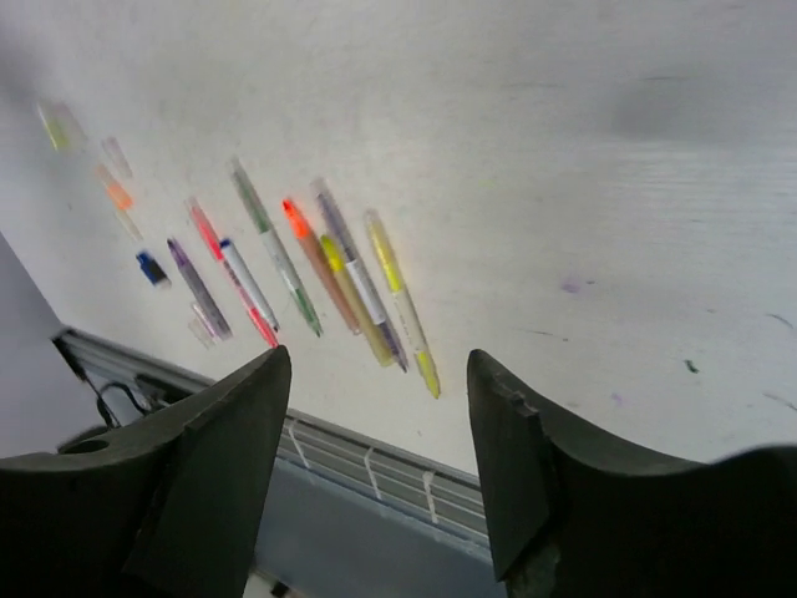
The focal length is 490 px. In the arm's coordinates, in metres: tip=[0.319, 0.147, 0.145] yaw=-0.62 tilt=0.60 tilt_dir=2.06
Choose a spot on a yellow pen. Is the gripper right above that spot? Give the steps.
Yellow pen: at (380, 242)
Going straight down, the gripper lands at: (527, 205)
Error right in the image ~ -0.086 m
Error up in the image ~ -0.046 m
Image right, in the arm's axes = (cos(yaw), sin(yaw)) = (cos(-0.62), sin(-0.62)) = (0.814, -0.581)
Image up, in the arm's axes = (-sin(yaw), cos(yaw)) = (0.581, 0.814)
Move = error right * image right + error up * image up = -0.086 * (0.814, -0.581) + (-0.046) * (0.581, 0.814) = (-0.097, 0.013) m
New position = tip + move = (0.319, 0.147) + (-0.097, 0.013) = (0.222, 0.160) m
Length of the move = sqrt((-0.097)**2 + 0.013**2) = 0.098 m
Lined up (within 0.02 m)? 0.098 >= 0.02, so no
